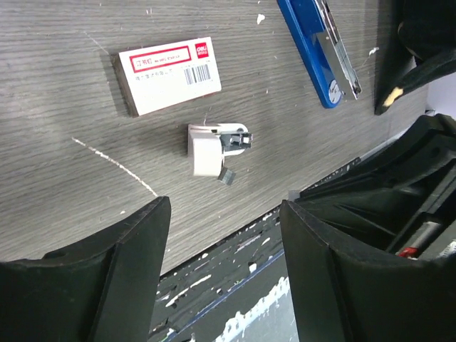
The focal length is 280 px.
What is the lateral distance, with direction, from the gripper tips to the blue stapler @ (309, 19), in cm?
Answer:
right by 7.7 centimeters
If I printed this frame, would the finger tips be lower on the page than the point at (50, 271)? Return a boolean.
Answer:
false
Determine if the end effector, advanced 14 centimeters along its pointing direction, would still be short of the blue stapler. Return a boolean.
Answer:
true
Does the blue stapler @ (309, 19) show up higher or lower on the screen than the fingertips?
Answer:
higher
